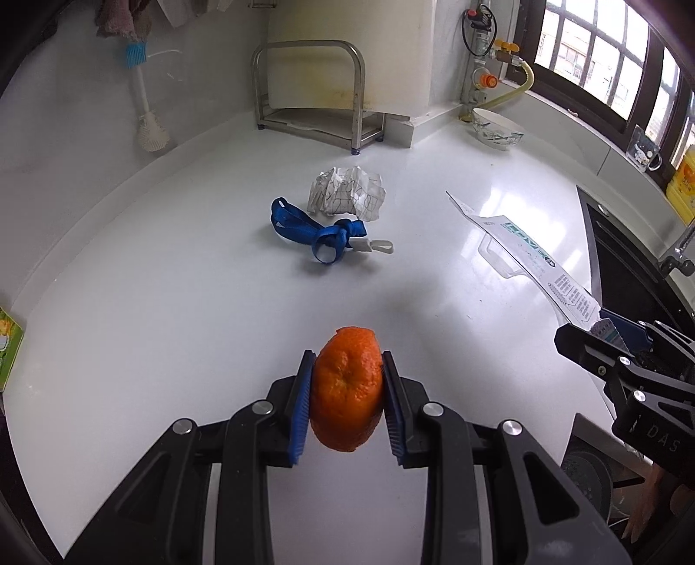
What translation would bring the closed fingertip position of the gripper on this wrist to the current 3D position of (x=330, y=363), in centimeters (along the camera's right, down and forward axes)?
(-0.7, -0.7, -3.1)

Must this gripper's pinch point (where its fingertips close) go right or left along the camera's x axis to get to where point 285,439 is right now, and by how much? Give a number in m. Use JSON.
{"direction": "left", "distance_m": 0.018}

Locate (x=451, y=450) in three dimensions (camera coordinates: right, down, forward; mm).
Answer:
(27, 41, 56)

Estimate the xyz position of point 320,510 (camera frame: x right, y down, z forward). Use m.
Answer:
(-0.017, 0.133, 0.122)

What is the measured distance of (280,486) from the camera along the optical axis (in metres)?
0.129

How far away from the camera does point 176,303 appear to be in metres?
0.198

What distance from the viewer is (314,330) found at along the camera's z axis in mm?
193

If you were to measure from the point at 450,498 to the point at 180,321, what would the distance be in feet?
0.721

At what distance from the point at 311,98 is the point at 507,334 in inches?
15.49

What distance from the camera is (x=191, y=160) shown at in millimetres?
337

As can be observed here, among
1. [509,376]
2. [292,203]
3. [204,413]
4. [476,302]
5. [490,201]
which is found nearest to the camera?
[204,413]

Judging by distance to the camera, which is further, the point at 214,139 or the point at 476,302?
the point at 214,139

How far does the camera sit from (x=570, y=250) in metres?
0.266

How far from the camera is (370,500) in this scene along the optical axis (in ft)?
0.417

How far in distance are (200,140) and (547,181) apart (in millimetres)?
629

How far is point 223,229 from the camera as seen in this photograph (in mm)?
250

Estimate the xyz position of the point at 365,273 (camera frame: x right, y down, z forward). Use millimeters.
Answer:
(15, -16, 225)

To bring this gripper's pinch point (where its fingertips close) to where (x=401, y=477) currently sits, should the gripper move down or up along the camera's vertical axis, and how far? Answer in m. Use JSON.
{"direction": "down", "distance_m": 0.082}

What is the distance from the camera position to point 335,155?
34.3 cm

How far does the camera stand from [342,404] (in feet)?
0.290

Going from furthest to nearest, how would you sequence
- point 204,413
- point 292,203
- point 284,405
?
point 292,203 > point 204,413 > point 284,405

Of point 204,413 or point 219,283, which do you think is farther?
point 219,283

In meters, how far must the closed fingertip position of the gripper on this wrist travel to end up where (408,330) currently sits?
0.079

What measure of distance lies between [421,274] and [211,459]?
20.8 cm

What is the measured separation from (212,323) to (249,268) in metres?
0.059

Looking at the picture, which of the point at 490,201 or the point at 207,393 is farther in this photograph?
the point at 490,201

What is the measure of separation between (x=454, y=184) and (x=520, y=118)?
0.392m
